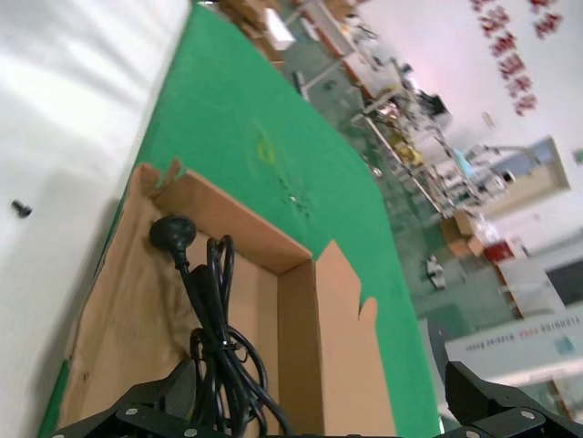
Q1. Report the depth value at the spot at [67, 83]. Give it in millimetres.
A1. Approx. 322 millimetres.

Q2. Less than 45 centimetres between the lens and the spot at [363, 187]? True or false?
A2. False.

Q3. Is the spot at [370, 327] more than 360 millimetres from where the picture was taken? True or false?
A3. True.

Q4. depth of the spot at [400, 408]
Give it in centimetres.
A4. Approx. 50.3 centimetres.

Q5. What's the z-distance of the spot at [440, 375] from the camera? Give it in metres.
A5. Approx. 1.994 metres.

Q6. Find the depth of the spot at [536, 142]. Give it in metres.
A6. Approx. 5.035 metres.

